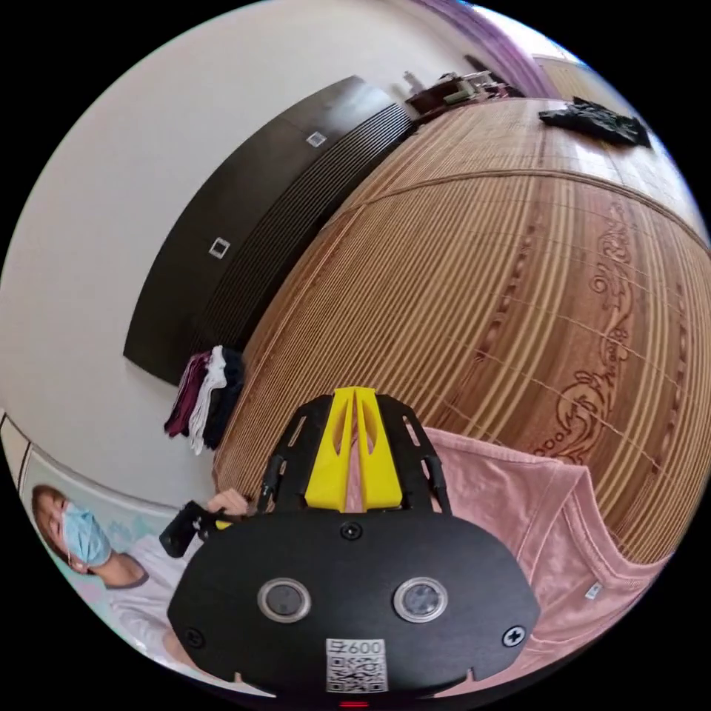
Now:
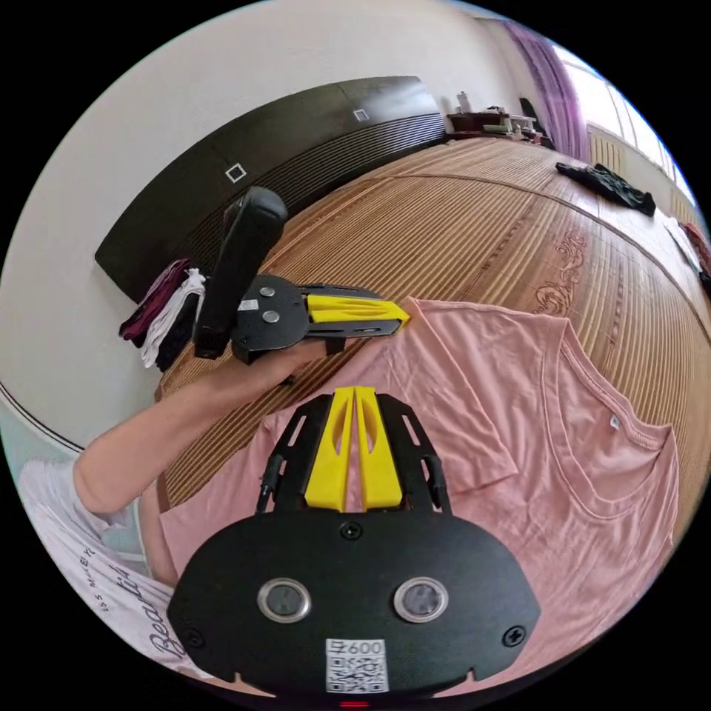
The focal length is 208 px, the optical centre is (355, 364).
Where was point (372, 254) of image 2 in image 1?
[349, 343]
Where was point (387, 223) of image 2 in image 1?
[363, 286]
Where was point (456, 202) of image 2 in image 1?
[437, 227]
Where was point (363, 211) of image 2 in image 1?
[340, 267]
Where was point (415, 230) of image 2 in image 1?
[392, 295]
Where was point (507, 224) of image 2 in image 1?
[510, 250]
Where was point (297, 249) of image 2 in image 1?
[290, 330]
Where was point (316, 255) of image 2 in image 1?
[304, 341]
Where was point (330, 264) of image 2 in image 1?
[315, 357]
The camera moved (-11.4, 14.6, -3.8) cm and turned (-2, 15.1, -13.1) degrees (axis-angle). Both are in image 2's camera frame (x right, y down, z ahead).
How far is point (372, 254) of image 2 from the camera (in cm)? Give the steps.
Match in image 1: (349, 343)
Lens distortion: too large to triangulate
Estimated depth ≈ 35.0 cm
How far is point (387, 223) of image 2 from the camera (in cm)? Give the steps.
Match in image 1: (363, 286)
Lens distortion: too large to triangulate
Estimated depth ≈ 38.2 cm
